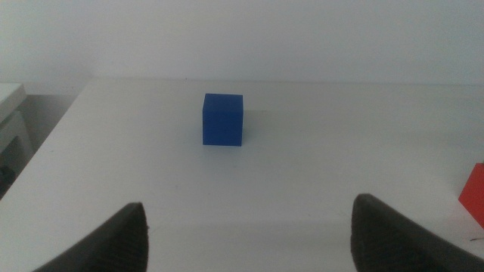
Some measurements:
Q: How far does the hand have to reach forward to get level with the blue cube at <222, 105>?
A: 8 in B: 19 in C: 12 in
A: C
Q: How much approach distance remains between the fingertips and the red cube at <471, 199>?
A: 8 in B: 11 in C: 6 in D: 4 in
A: A
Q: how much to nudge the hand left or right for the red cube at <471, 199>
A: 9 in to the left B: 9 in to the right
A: B
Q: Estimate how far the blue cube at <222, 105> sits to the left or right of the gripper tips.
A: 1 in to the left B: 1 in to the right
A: A
